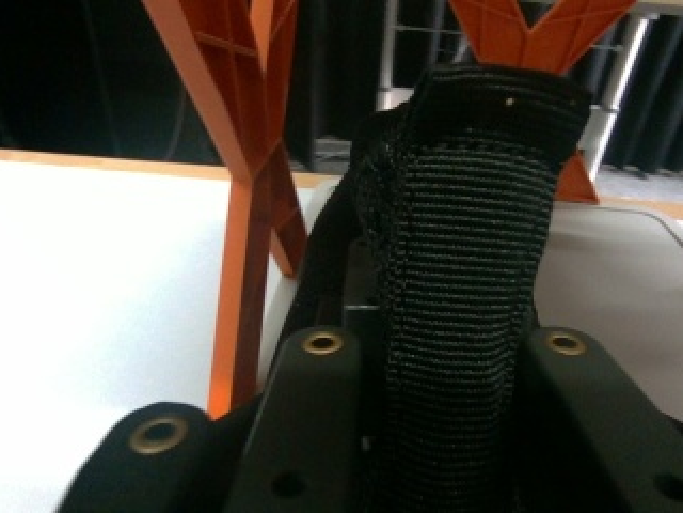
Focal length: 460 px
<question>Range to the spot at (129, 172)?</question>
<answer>13.9 in</answer>
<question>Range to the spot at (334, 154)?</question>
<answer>78.3 in</answer>
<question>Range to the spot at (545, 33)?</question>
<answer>10.1 in</answer>
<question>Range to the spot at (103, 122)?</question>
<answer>56.0 in</answer>
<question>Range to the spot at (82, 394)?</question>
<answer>7.1 in</answer>
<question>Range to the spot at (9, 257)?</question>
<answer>10.1 in</answer>
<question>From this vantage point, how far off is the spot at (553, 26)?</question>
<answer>9.9 in</answer>
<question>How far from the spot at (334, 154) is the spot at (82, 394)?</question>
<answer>73.8 in</answer>
